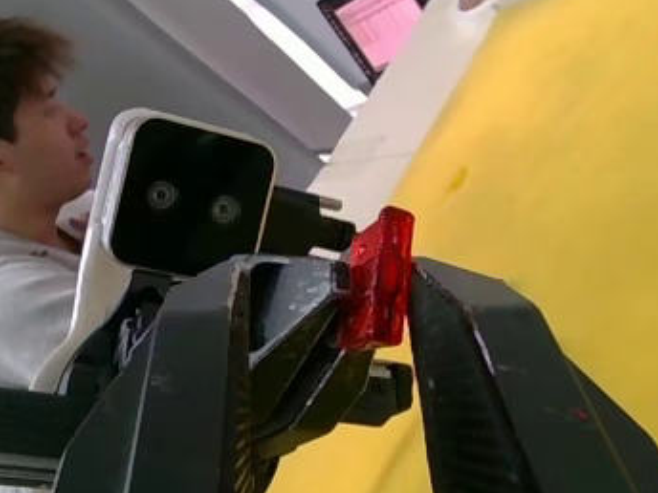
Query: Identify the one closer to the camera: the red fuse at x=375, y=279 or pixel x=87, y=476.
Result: pixel x=87, y=476
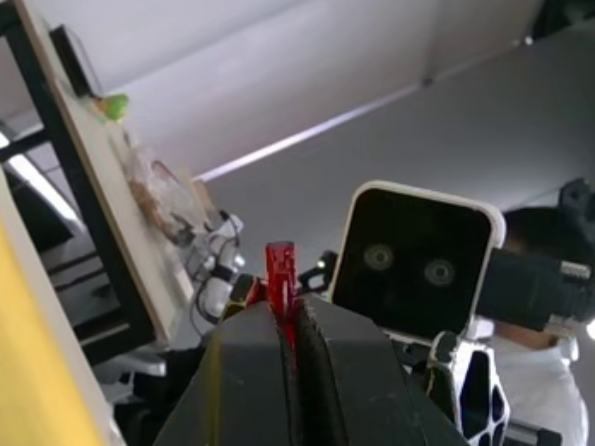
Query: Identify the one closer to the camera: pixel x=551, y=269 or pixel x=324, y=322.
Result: pixel x=324, y=322
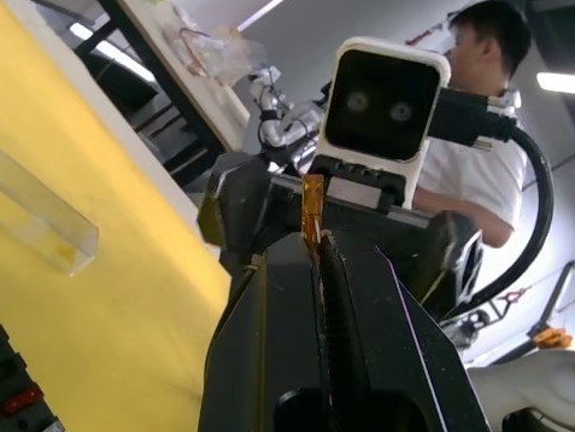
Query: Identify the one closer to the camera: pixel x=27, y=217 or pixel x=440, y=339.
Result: pixel x=440, y=339
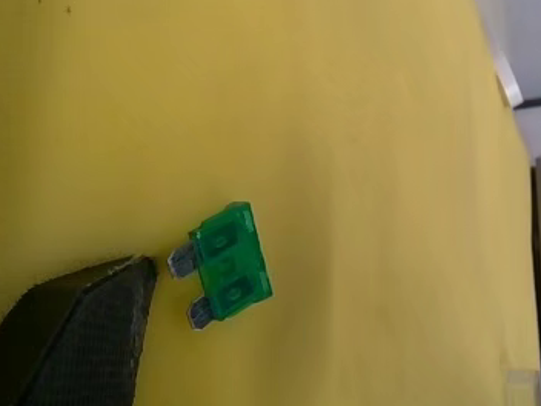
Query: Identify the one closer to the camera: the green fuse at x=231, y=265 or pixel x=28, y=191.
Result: pixel x=28, y=191
